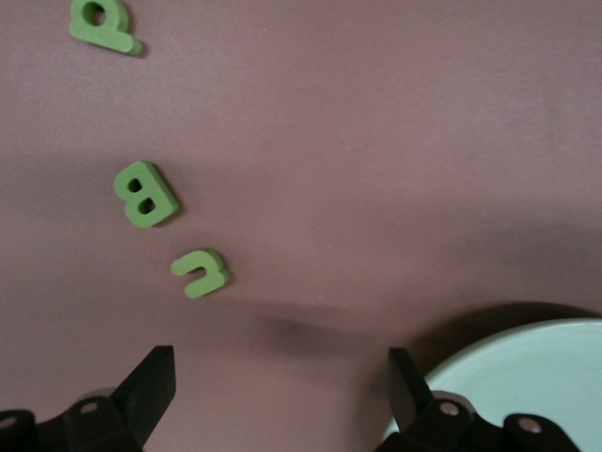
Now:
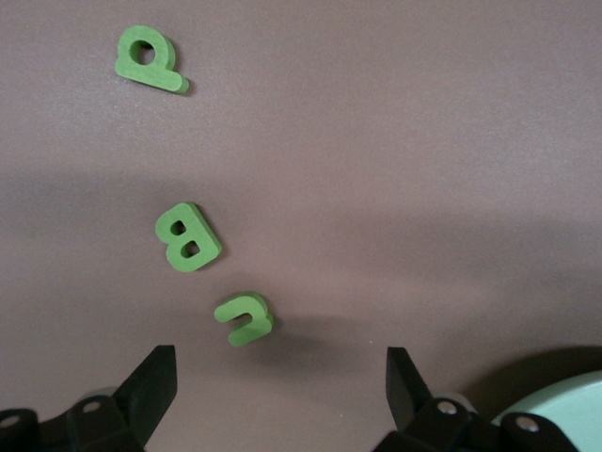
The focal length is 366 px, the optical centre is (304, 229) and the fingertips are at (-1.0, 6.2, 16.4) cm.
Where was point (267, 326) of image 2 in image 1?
[220, 279]
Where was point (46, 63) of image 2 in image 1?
[6, 26]
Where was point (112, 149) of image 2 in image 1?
[73, 110]
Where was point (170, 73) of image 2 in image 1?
[121, 35]
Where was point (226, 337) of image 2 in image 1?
[182, 290]
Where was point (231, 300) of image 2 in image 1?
[187, 255]
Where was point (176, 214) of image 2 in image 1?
[132, 172]
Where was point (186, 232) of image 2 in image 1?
[142, 189]
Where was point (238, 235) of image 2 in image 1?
[193, 194]
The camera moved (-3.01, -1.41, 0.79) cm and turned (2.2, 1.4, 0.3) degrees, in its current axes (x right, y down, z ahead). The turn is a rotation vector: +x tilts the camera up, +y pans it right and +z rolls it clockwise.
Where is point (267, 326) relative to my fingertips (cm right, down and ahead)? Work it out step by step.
Same point in image 1: (220, 279)
Lens distortion: small
Without the rotation = (220, 279) rotated by (-2.2, -1.4, -0.3) degrees = (210, 294)
Shift in x = 210 - 267 = -57 px
Pixels from centre = 210 - 304 = -94 px
Depth = (focal length · move right - pixels from centre · move ahead) / shift = (366 · (-3.01) - (-94) · 0.79) / (-57) = (-1101.66 - (-74.26)) / (-57) = -1027.4 / (-57) = 18.0 cm
Right of the camera = (x - centre x) · depth / focal length = (267 - 304) · 18.0 / 366 = -1.8 cm
Down from the camera = (y - centre y) · depth / focal length = (326 - 229) · 18.0 / 366 = 4.8 cm
Offset = (right, down, depth) - fingertips = (-1.8, 4.8, 18.0) - (-1.0, 6.2, 16.4) = (-0.8, -1.4, 1.6) cm
Between the fingers? no
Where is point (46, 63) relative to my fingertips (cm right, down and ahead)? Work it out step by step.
Same point in image 1: (6, 26)
Lens distortion: small
Without the rotation = (6, 26) rotated by (-2.2, -1.4, -0.3) degrees = (-4, 42)
Shift in x = -4 - 46 = -50 px
Pixels from centre = -4 - 304 = -308 px
Depth = (focal length · move right - pixels from centre · move ahead) / shift = (366 · (-3.01) - (-308) · 0.79) / (-50) = (-1101.66 - (-243.32)) / (-50) = -858.34 / (-50) = 17.2 cm
Right of the camera ≈ -12.3 cm
Down from the camera ≈ -7.9 cm
Offset = (right, down, depth) - fingertips = (-12.3, -7.9, 17.2) - (-1.0, 6.2, 16.4) = (-11.3, -14.1, 0.8) cm
Between the fingers? no
